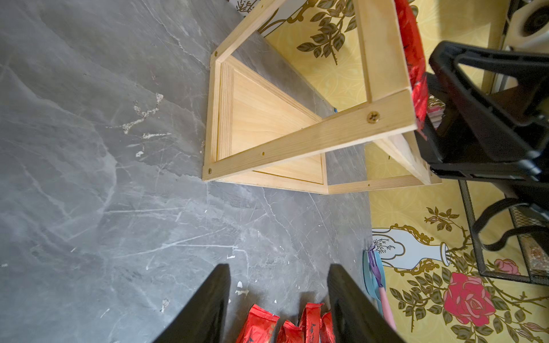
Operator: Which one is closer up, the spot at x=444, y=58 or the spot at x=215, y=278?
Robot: the spot at x=215, y=278
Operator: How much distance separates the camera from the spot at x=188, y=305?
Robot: 0.069 m
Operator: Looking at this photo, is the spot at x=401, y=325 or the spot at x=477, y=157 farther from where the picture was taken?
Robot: the spot at x=401, y=325
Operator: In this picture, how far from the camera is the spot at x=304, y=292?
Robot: 0.366 m
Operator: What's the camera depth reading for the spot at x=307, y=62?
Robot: 0.496 m
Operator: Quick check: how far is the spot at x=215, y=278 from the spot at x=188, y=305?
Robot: 0.015 m
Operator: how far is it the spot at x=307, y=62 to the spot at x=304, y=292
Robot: 0.495 m
